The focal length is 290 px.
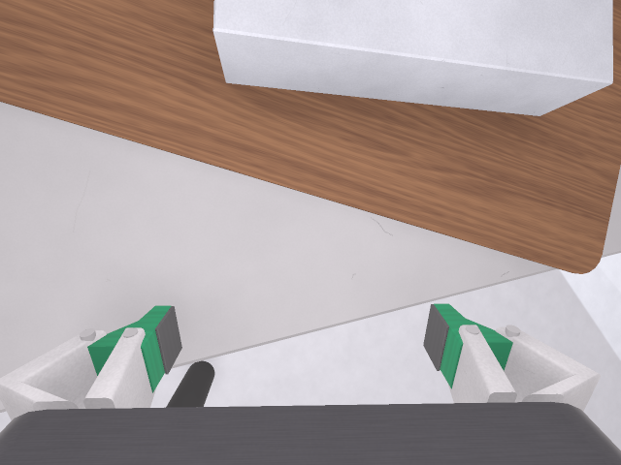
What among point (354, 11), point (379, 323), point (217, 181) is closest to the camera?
point (354, 11)

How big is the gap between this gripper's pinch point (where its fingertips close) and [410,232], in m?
0.08

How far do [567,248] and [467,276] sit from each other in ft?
0.22

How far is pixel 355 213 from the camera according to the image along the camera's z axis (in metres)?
0.16

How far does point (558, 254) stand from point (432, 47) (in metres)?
0.14

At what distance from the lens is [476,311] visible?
1133mm

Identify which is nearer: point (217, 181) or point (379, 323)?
point (217, 181)

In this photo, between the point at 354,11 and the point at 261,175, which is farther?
the point at 261,175

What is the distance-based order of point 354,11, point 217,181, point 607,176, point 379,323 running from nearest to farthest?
point 354,11
point 217,181
point 607,176
point 379,323

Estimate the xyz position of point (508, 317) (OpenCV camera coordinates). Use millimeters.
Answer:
(792, 339, 1155)

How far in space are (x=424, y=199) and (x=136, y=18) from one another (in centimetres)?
17.2

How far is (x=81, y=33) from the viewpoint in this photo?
0.14 meters

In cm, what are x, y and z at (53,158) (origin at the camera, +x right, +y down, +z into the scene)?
(-12.0, -3.5, 13.5)

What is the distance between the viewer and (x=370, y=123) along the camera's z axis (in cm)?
15.8

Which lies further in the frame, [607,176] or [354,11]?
[607,176]

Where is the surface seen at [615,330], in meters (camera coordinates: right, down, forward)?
(1.301, 0.420, 1.233)

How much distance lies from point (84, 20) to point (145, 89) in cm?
4.1

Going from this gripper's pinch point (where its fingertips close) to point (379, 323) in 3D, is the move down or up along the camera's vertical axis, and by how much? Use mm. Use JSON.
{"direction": "down", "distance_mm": 294}

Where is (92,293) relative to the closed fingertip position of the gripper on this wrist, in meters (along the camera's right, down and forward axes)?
(-0.100, -0.013, 0.008)

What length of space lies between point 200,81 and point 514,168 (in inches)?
7.16

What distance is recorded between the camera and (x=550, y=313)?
118.5cm

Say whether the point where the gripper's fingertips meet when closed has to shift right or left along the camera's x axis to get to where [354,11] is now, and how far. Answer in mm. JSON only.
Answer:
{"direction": "right", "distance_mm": 21}

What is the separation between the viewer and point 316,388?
1029mm

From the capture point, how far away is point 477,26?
12.6 cm

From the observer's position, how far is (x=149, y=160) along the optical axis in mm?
141

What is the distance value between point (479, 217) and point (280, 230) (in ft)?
0.38

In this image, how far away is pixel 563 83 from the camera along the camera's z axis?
0.14 meters
